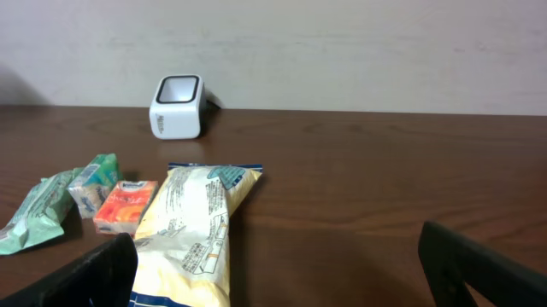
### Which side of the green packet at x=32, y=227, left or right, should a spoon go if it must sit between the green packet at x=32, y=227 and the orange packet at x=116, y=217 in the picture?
right

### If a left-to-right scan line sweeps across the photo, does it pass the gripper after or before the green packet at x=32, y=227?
after

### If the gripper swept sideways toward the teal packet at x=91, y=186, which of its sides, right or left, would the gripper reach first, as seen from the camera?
right

